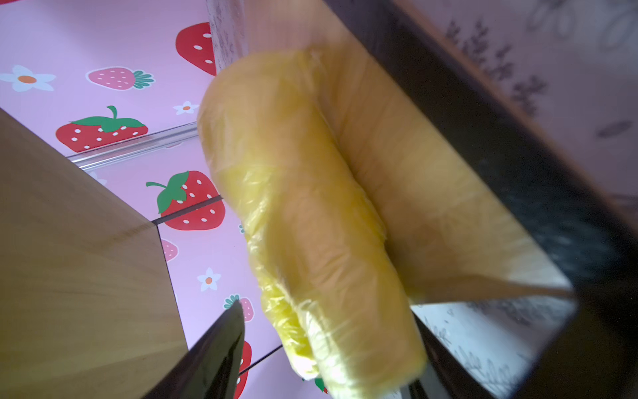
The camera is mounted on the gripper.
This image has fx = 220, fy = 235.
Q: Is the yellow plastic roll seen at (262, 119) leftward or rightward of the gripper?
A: left
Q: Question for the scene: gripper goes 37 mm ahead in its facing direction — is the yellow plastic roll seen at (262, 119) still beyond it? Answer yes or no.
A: no
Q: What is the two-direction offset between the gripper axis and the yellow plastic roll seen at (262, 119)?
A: left 20 mm, up 74 mm
